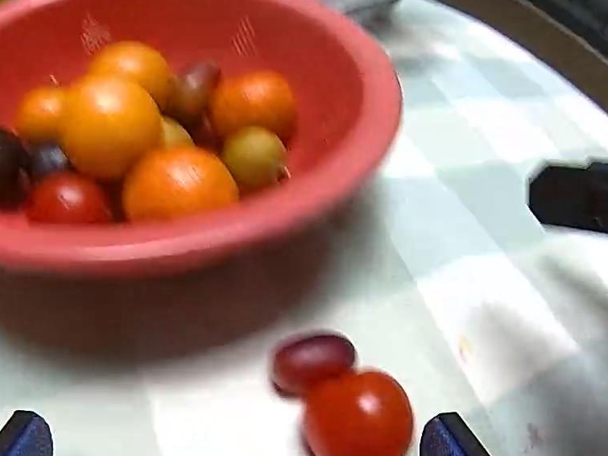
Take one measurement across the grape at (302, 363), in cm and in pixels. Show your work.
True size ≈ 2.6 cm
Edges: (271, 380), (348, 339)
Apparent size = √((348 - 271)² + (380 - 339)²) = 87 px
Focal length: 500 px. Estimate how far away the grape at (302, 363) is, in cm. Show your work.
Distance = focal length · true size / apparent size = 500 · 2.6 / 87 = 14.9 cm
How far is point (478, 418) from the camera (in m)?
0.151
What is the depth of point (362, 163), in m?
0.135
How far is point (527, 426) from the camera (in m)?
0.149
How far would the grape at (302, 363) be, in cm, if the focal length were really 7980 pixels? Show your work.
Distance = focal length · true size / apparent size = 7980 · 2.6 / 87 = 238.5 cm
